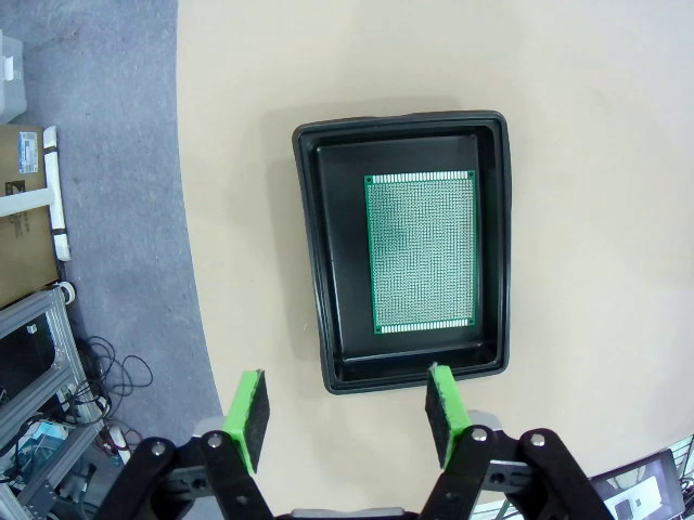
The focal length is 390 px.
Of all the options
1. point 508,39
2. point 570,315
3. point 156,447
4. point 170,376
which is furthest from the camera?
point 170,376

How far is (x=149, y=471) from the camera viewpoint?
8.4 centimetres

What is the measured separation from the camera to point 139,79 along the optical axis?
1.011 m

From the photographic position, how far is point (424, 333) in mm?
298

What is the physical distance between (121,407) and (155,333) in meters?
0.435

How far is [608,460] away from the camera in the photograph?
352mm

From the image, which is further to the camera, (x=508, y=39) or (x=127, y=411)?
(x=127, y=411)

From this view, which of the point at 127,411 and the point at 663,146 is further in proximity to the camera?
the point at 127,411

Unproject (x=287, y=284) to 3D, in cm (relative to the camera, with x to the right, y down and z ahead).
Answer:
(-4.4, 1.4, 29.0)

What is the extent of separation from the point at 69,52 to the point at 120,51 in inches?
9.23

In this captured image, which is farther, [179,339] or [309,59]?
[179,339]

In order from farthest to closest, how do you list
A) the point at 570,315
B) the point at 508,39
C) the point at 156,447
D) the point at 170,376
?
1. the point at 170,376
2. the point at 570,315
3. the point at 508,39
4. the point at 156,447

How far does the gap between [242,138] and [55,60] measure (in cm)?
134.3

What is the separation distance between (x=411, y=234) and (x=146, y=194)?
1093mm

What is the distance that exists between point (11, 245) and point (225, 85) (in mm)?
1163

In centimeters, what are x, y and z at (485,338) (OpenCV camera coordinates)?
(10.9, 5.8, 29.1)

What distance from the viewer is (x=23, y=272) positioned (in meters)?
0.959

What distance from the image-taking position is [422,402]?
0.320 metres

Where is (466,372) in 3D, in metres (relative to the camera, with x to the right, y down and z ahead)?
(0.090, 0.081, 0.279)

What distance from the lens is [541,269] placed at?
0.945ft

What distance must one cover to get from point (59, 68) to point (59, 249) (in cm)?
65.0

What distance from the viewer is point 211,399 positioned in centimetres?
131.0

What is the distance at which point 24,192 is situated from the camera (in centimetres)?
94.0
